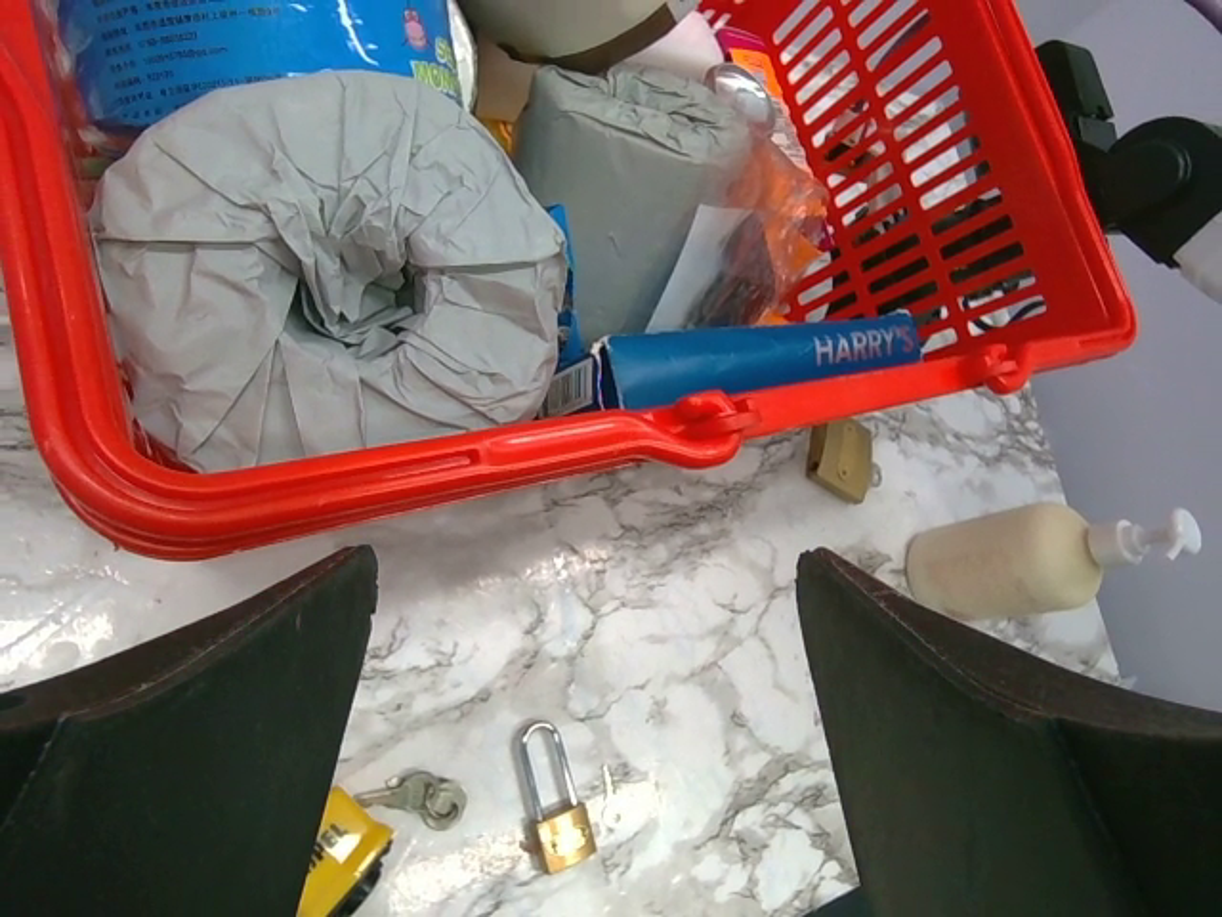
Could a parallel gripper set to 6cm close around the small brass padlock near (566,835)?
A) No
B) Yes
B
what length is the small brass padlock near (566,835)
A) 11.0cm
B) 7.5cm
B
Need depth of the small brass padlock near (566,835) from the camera.
A) 63.2cm
B) 38.9cm
B
